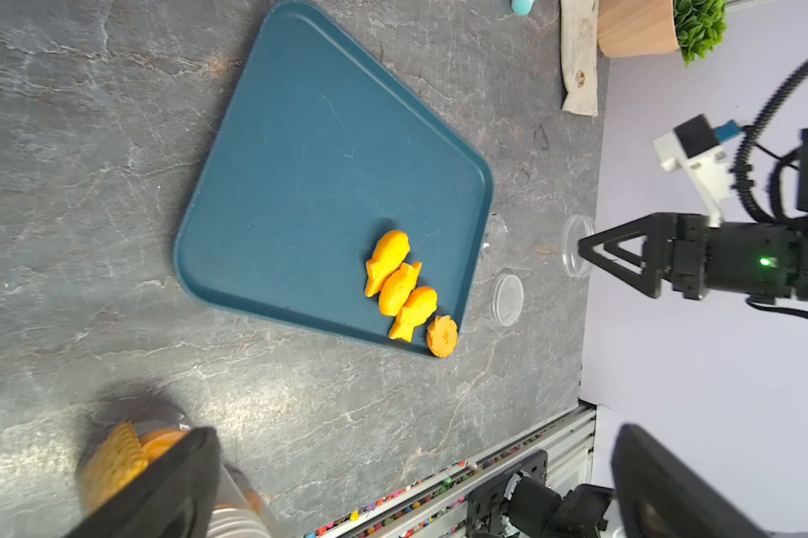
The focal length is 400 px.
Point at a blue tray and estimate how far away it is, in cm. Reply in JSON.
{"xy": [337, 163], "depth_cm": 33.2}
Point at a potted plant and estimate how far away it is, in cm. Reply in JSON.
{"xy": [662, 11], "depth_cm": 58.5}
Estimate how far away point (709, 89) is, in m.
0.671
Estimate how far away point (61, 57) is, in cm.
21.1
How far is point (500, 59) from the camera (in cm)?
49.2
